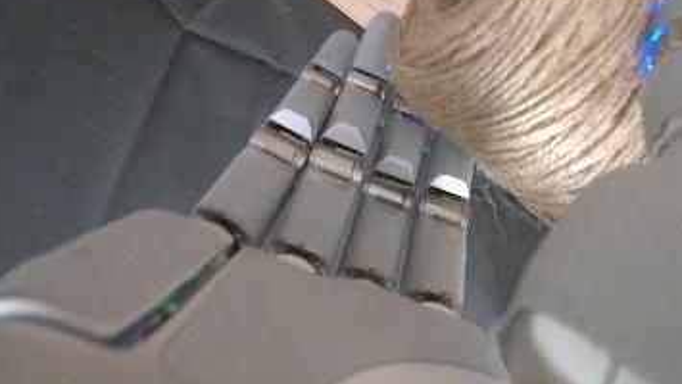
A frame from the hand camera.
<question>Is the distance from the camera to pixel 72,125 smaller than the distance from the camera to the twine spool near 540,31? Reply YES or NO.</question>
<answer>NO</answer>
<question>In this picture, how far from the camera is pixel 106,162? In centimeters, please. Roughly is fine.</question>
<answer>44</answer>
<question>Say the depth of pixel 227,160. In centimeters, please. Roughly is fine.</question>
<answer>47</answer>
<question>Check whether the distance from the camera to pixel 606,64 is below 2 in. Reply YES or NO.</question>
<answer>NO</answer>
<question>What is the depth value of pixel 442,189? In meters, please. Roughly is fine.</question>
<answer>0.12</answer>
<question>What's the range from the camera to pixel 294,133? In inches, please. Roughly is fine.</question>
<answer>4</answer>
